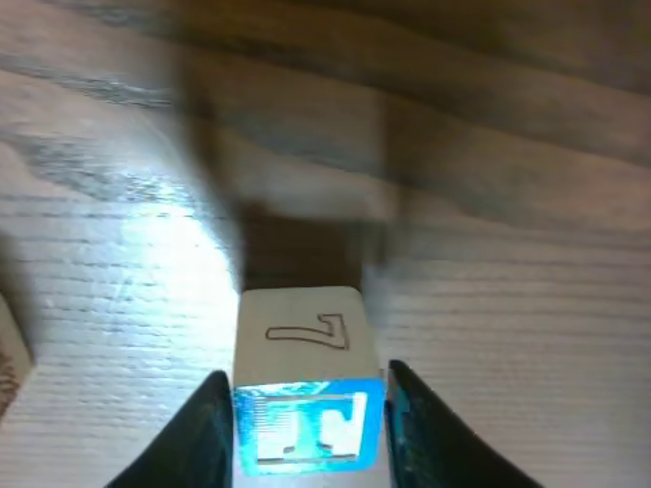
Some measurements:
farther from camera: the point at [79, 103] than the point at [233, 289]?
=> no
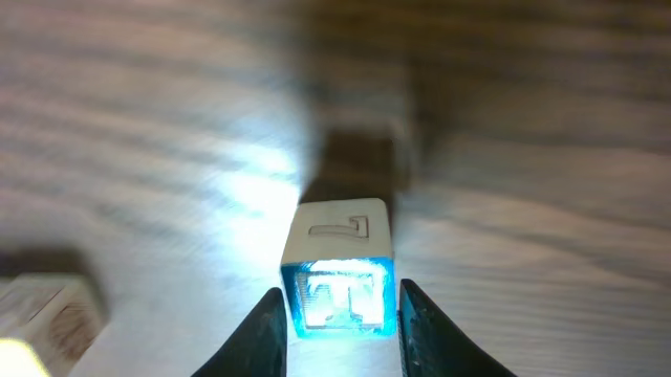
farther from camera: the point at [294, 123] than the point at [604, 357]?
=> no
